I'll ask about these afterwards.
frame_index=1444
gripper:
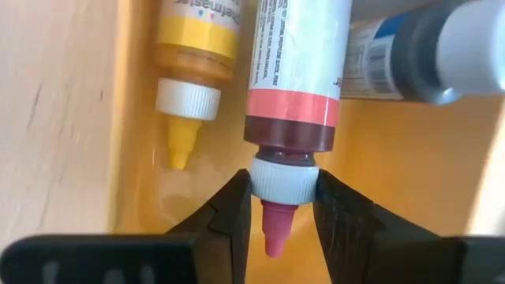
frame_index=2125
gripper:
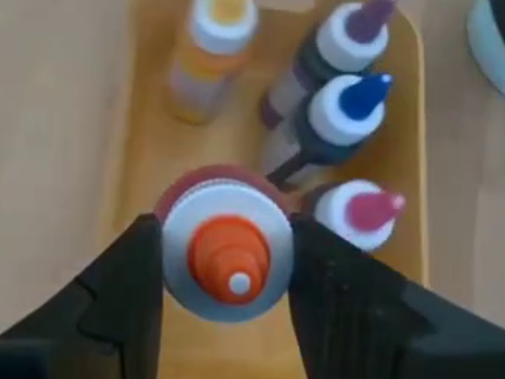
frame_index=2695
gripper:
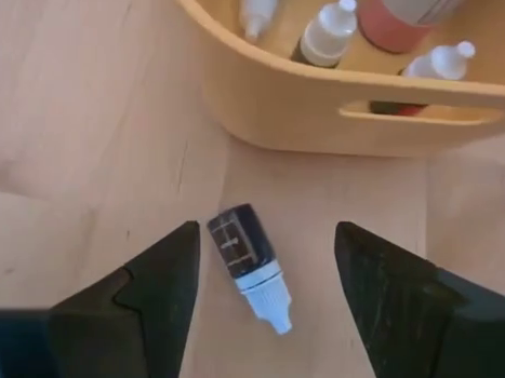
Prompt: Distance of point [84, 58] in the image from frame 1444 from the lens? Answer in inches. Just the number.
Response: 5

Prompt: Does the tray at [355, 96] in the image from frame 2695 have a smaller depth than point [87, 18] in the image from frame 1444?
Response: Yep

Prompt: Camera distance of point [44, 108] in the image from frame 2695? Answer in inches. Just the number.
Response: 6

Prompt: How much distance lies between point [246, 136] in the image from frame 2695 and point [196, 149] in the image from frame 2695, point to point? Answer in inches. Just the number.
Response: 1

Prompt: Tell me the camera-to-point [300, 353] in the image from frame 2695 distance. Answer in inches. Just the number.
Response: 5

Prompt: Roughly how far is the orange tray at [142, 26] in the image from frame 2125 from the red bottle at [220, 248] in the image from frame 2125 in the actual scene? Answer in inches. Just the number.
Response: 8

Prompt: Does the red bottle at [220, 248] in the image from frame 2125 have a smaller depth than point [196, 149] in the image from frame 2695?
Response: Yep

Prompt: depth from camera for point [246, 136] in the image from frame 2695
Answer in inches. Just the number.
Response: 6

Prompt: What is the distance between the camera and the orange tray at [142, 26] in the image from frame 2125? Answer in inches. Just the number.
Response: 10

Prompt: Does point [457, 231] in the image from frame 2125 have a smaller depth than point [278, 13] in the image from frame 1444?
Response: Nope

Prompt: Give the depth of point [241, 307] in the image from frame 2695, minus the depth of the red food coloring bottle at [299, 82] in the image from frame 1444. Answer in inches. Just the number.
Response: 2

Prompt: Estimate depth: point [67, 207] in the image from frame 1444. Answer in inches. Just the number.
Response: 5

